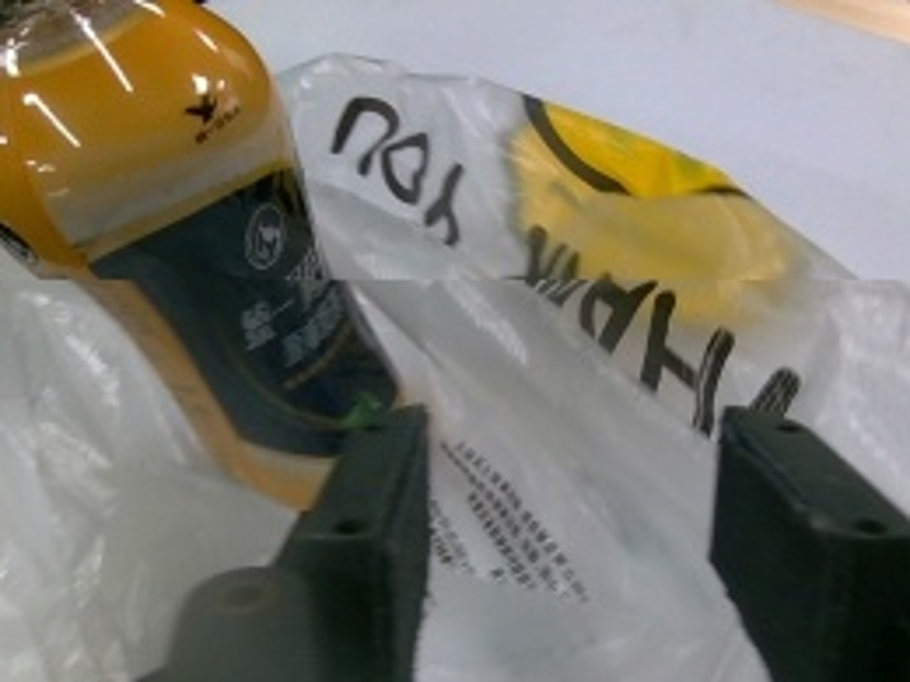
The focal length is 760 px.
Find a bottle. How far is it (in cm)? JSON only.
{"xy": [117, 131], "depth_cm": 12.4}
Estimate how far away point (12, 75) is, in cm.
12.0
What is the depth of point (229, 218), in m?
0.143
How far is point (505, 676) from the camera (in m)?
0.185
